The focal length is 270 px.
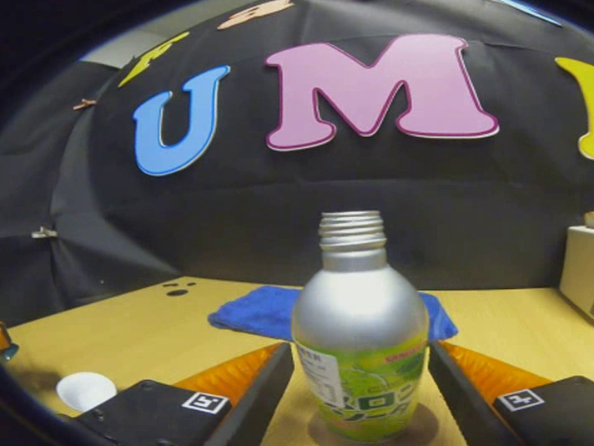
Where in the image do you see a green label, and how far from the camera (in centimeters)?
(369,387), 9.5 centimeters

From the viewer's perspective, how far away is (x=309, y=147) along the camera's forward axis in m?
0.43

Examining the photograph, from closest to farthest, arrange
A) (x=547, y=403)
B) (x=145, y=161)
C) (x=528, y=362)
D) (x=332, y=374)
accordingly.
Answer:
(x=547, y=403)
(x=332, y=374)
(x=528, y=362)
(x=145, y=161)

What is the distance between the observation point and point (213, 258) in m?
0.59

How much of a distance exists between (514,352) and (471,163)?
317mm

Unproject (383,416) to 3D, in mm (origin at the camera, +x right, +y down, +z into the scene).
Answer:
(40, 120, 102)

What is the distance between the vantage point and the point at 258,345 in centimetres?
31.8

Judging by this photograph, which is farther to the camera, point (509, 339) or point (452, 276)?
point (452, 276)

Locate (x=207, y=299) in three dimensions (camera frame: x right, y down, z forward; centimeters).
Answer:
(-19.6, 17.2, 51.1)

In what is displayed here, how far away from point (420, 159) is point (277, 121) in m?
0.26

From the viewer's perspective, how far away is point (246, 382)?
9.9cm

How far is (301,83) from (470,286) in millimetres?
515

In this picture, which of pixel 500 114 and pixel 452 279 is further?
pixel 452 279

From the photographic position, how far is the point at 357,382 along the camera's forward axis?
0.10m

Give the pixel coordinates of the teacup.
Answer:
(84, 388)

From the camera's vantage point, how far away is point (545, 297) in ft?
0.91

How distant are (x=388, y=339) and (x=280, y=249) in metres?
0.42

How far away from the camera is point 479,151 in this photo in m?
0.33

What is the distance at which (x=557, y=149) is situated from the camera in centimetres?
25.5

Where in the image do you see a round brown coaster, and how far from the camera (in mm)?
[420,436], 117 mm
